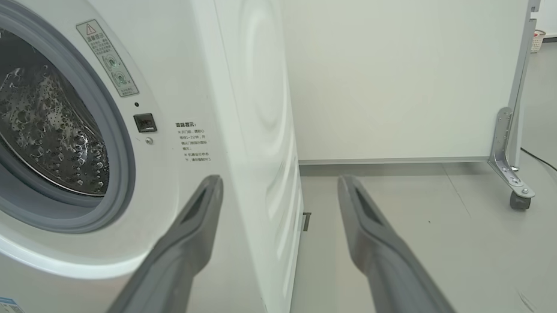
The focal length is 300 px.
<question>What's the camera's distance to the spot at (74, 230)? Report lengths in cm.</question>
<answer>around 41.2 cm</answer>
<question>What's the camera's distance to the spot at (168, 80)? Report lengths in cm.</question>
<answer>around 26.6 cm</answer>
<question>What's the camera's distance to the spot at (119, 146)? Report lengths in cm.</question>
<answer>around 32.7 cm</answer>
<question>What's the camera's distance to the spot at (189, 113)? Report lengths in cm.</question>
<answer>around 28.0 cm</answer>
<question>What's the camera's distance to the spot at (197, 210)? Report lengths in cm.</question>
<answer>around 8.7 cm</answer>
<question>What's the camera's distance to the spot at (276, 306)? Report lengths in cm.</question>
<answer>around 46.8 cm</answer>
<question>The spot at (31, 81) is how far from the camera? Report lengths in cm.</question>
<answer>around 55.6 cm</answer>
